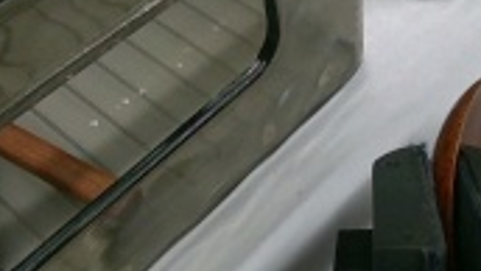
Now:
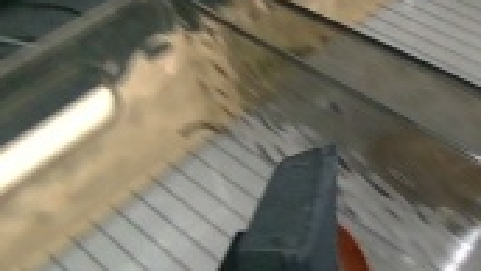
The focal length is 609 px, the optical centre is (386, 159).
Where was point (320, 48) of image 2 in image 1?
out of view
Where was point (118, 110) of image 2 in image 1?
out of view
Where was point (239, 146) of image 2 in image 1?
out of view
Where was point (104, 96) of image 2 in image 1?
out of view
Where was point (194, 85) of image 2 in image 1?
out of view
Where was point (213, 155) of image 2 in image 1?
out of view
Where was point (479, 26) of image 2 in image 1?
out of view
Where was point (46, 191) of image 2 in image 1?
out of view
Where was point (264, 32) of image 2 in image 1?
out of view
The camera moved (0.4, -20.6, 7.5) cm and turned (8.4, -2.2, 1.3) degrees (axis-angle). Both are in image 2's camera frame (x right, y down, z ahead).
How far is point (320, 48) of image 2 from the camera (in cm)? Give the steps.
Same point in image 1: out of view, so can't triangulate
Depth ≈ 22.7 cm
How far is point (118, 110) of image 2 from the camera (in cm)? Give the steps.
Same point in image 1: out of view, so can't triangulate
Depth ≈ 25.1 cm
